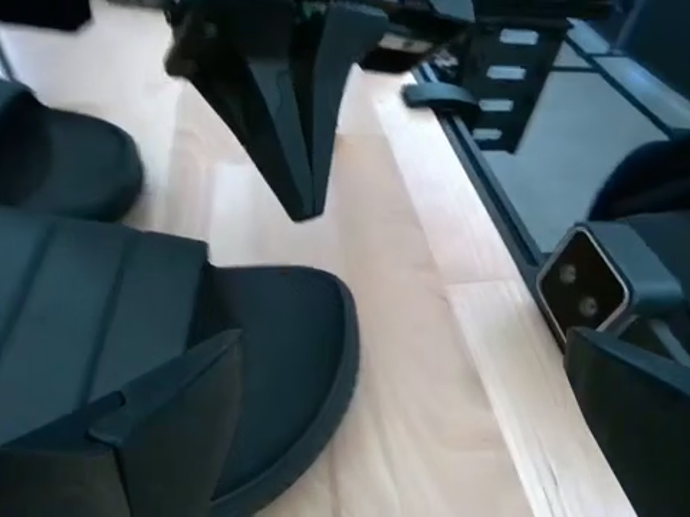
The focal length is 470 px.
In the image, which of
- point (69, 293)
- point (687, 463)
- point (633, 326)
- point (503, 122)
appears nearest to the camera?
point (687, 463)

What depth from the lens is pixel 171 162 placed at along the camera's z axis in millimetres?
290

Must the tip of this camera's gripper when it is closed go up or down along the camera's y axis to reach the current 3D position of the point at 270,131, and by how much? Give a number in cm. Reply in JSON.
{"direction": "up", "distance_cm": 6.5}

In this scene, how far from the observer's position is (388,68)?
24.3cm

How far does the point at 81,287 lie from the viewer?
0.487 feet

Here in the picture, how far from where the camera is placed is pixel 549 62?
1.909 feet

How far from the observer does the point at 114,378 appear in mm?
133

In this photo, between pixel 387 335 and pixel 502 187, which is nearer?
pixel 387 335

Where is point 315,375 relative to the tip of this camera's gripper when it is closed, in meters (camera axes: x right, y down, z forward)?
(-0.025, 0.022, 0.061)

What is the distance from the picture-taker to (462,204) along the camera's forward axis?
0.28 m

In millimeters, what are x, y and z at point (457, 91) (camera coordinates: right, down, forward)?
(92, -136, 376)

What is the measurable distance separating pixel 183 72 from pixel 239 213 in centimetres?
9.5

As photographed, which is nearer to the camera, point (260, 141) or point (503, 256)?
point (260, 141)

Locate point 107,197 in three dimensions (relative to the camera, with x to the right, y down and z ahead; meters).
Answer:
(-0.117, -0.030, 0.233)

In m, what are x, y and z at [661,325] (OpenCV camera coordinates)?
(0.124, 0.026, 0.176)

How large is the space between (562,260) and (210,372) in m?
0.17

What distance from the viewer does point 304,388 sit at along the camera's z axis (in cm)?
16.6

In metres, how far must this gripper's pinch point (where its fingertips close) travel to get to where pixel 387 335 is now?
0.10

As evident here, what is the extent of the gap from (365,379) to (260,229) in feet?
0.34

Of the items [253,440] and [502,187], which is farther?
[502,187]

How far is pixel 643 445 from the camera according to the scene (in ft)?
0.25

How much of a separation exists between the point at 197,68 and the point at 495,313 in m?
0.17

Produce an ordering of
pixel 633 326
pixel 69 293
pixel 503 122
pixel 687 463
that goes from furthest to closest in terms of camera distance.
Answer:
1. pixel 503 122
2. pixel 633 326
3. pixel 69 293
4. pixel 687 463

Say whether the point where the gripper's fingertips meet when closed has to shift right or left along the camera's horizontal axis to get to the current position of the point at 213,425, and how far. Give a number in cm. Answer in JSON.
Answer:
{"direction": "left", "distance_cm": 3.9}

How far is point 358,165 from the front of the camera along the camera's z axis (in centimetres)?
30.6

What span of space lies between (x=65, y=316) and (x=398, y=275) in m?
0.15

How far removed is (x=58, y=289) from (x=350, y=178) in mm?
184
